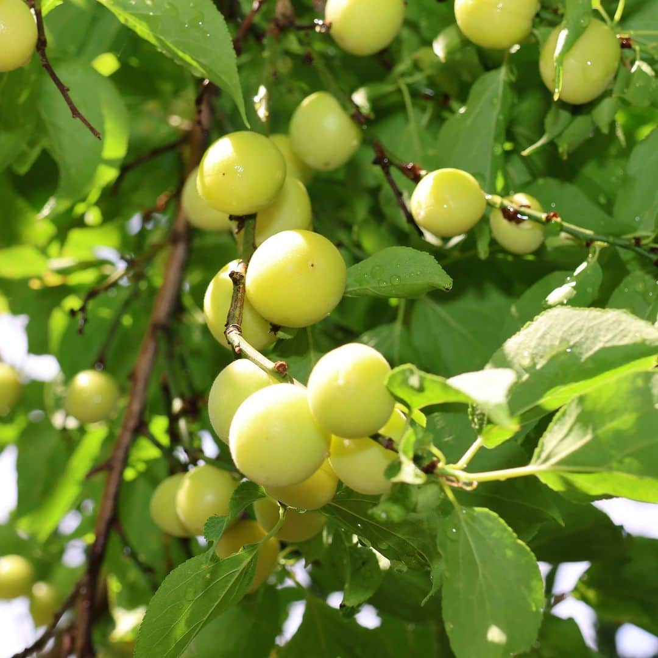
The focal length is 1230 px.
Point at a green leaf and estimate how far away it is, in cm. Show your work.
Position in the image: (457, 390)
Opposite edges: (387, 382), (507, 395)
Span in the image = sqrt((507 - 387)**2 + (395 - 382)**2) = 121 px
Real span ~ 2.9 cm
Distance = focal length * real span / span in the image = 1230 * 2.9 / 121 = 29.5 cm
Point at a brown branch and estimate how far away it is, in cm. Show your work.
Position in the image: (392, 183)
Opposite edges: (373, 141), (421, 237)
Span in the image = sqrt((421 - 373)**2 + (237 - 141)**2) = 107 px
Real span ~ 3.9 cm
Distance = focal length * real span / span in the image = 1230 * 3.9 / 107 = 44.8 cm
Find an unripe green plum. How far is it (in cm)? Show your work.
Position in the image: (277, 437)
Opposite edges: (265, 387), (289, 485)
Span in the image = sqrt((289 - 265)**2 + (485 - 387)**2) = 101 px
Real span ~ 2.6 cm
Distance = focal length * real span / span in the image = 1230 * 2.6 / 101 = 31.7 cm
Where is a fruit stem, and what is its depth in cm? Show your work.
Position in the image: (239, 307)
Opposite edges: (238, 220), (259, 367)
Span in the image = sqrt((259 - 238)**2 + (367 - 220)**2) = 148 px
Real span ~ 4.2 cm
Distance = focal length * real span / span in the image = 1230 * 4.2 / 148 = 34.9 cm
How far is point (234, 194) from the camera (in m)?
0.385
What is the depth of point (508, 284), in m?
0.514
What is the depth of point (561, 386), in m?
0.310
